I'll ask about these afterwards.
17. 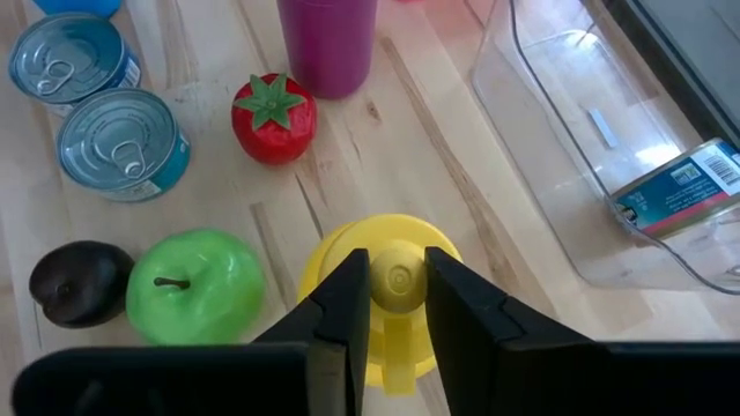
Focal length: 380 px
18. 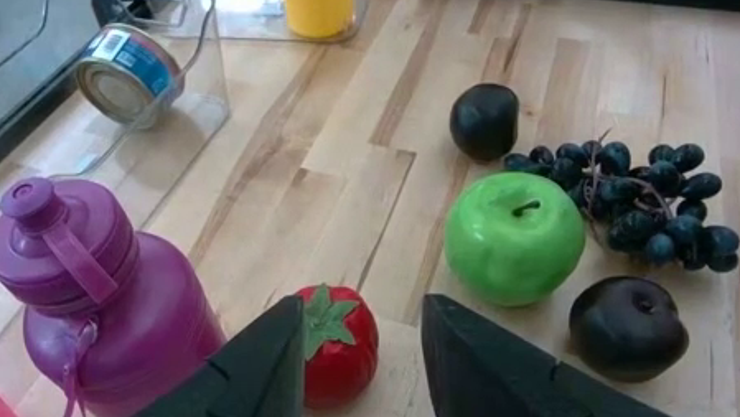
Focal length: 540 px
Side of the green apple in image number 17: left.
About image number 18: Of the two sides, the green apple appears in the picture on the right.
